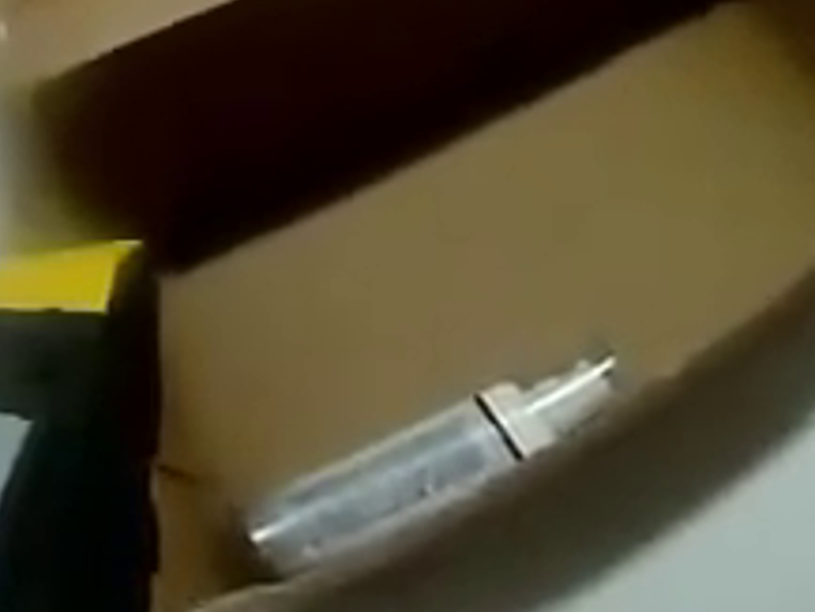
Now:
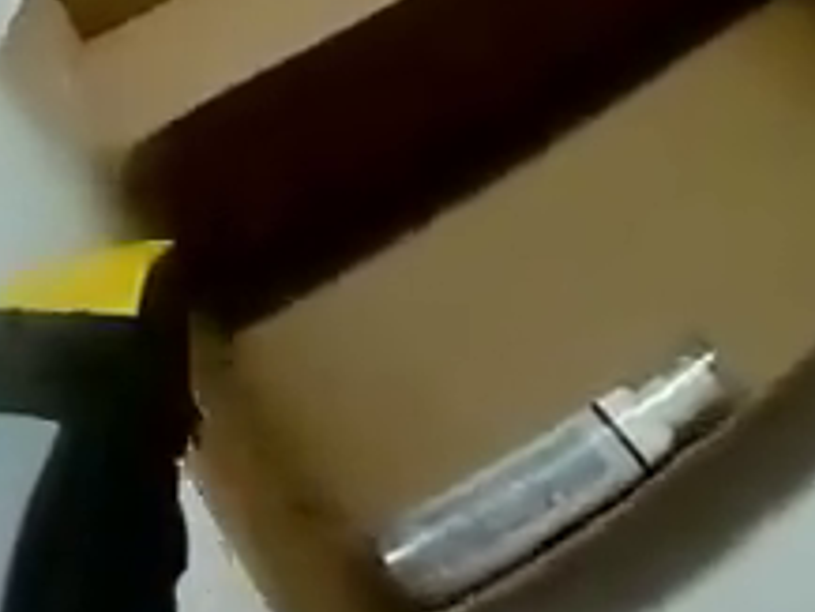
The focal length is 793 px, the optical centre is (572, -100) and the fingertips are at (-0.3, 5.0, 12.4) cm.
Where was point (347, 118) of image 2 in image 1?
[260, 84]
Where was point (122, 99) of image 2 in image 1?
[45, 48]
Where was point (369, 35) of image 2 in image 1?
[283, 3]
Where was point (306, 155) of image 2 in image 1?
[217, 119]
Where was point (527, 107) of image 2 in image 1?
[450, 92]
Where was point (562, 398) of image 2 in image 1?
[452, 384]
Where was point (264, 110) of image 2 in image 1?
[177, 71]
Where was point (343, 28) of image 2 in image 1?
out of view
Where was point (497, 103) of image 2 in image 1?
[419, 84]
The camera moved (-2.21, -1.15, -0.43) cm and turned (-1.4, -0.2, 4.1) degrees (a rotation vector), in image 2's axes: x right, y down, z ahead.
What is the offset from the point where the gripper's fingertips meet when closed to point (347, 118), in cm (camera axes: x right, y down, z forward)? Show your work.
Match in image 1: (260, 84)
Lens distortion: too large to triangulate
Depth ≈ 24.5 cm
Right of the camera ≈ -7.3 cm
Down from the camera ≈ 7.1 cm
Offset = (right, down, depth) − fingertips = (-7.3, 7.1, 24.5) − (-0.3, 5.0, 12.4) = (-7.0, 2.1, 12.1) cm
Between the fingers? no
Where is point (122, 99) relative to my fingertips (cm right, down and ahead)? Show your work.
Match in image 1: (45, 48)
Lens distortion: too large to triangulate
Depth ≈ 22.8 cm
Right of the camera ≈ -15.0 cm
Down from the camera ≈ 6.6 cm
Offset = (right, down, depth) − fingertips = (-15.0, 6.6, 22.8) − (-0.3, 5.0, 12.4) = (-14.7, 1.6, 10.4) cm
Between the fingers? no
